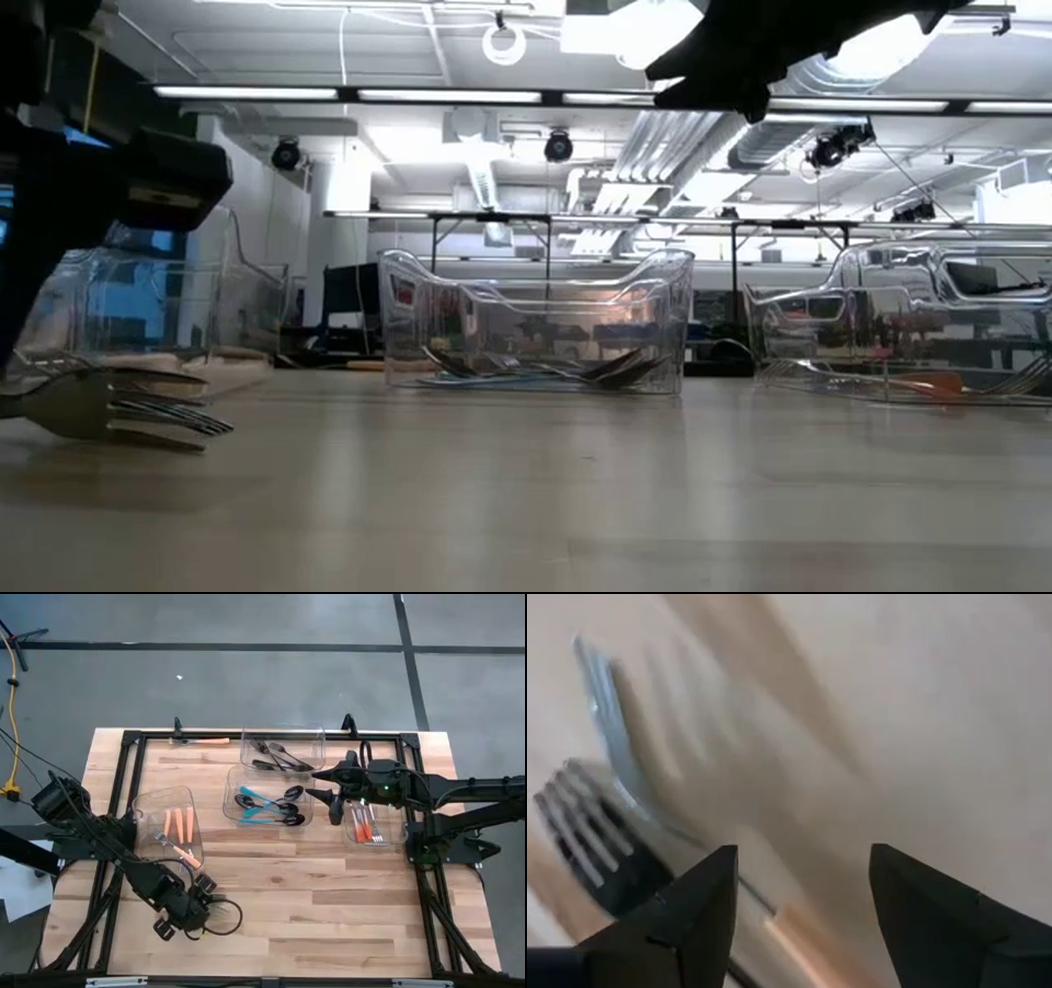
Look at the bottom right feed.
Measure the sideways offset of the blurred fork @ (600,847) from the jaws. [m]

My estimate is 0.06 metres to the left.

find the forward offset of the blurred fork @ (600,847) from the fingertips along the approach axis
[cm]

Still 2 centimetres.

